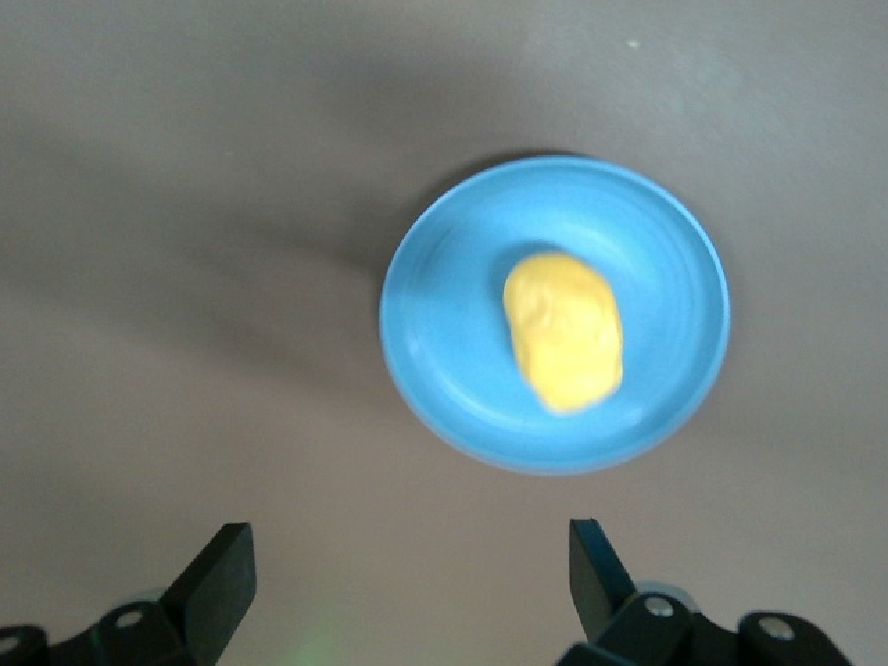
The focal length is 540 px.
Direction to move the gripper sideways, toward the blue plate seen at (590, 208): right.
Seen from the camera, the offset of the yellow potato seen at (562, 312) from the blue plate seen at (590, 208) is 1.9 centimeters left, 5.8 centimeters down and 1.8 centimeters back.
